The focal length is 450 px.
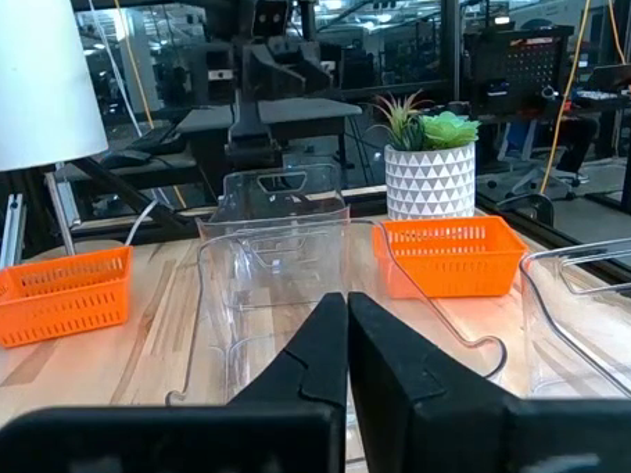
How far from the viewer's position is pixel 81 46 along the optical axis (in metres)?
0.554

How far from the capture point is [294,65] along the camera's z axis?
0.492 metres

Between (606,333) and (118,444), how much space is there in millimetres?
481

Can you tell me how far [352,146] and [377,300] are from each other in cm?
80.0

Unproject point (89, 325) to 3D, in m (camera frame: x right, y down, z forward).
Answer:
(-0.250, 0.098, 0.489)

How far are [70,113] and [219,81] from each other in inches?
7.94

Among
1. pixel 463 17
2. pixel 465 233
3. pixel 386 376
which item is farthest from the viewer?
pixel 463 17

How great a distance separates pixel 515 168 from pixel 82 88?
384.2cm

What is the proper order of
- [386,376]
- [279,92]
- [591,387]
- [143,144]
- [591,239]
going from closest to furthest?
[386,376]
[591,387]
[279,92]
[143,144]
[591,239]

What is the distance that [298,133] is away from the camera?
3.898 feet

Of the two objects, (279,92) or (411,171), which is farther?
(411,171)

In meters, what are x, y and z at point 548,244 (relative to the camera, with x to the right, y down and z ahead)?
(0.317, 0.011, 0.617)

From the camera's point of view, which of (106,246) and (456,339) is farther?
(106,246)

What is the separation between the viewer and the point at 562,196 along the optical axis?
3.860 m

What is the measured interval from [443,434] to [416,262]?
1.454 feet

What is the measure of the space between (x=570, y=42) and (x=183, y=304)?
280.2cm

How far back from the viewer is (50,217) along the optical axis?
0.716 m

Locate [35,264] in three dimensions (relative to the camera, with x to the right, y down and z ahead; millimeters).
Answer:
(-343, 34, 538)

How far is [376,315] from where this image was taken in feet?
0.294

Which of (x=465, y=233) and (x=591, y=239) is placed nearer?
(x=465, y=233)

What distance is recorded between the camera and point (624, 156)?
4248 millimetres

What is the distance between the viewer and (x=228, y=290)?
55.7 centimetres

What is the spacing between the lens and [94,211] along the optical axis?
896 mm
